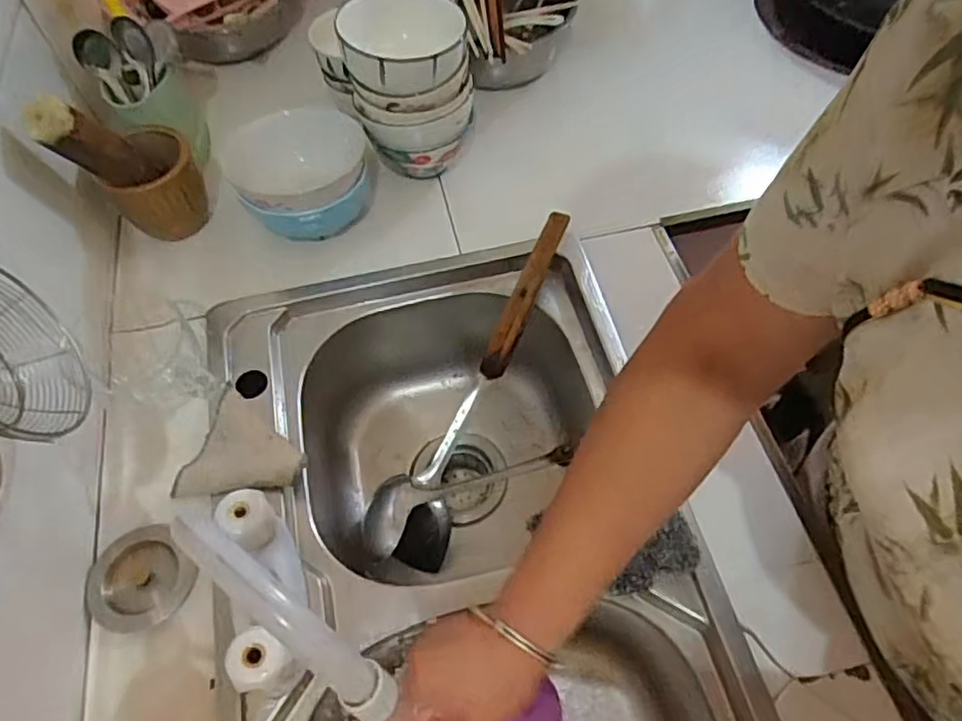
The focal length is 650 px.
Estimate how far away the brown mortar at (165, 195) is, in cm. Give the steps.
Opposite edges: (124, 135), (210, 206)
True size ≈ 11.9 cm
Size in pixels = √((210 − 124)² + (206 − 135)²) = 112 px
Depth = focal length × true size ÷ size in pixels = 650 × 11.9 ÷ 112 = 69.1 cm
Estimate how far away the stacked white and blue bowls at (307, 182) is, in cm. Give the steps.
Opposite edges: (219, 165), (375, 165)
True size ≈ 16.6 cm
Size in pixels = 375 − 219 = 156 px
Depth = focal length × true size ÷ size in pixels = 650 × 16.6 ÷ 156 = 69.2 cm
